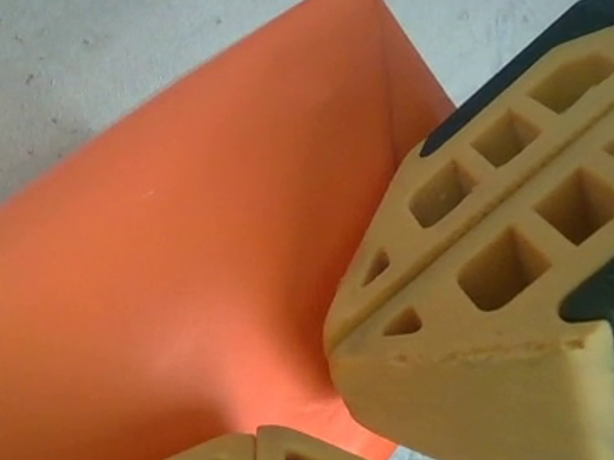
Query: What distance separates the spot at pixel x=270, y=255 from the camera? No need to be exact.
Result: 10 cm.
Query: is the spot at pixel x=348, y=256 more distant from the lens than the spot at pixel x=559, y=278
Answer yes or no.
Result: Yes.
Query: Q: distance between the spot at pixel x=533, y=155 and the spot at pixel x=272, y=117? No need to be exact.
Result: 4 cm.
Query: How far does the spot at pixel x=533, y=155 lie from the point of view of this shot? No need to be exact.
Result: 9 cm.
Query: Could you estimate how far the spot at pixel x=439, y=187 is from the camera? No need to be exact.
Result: 10 cm.
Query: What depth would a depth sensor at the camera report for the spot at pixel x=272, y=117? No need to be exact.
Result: 10 cm.
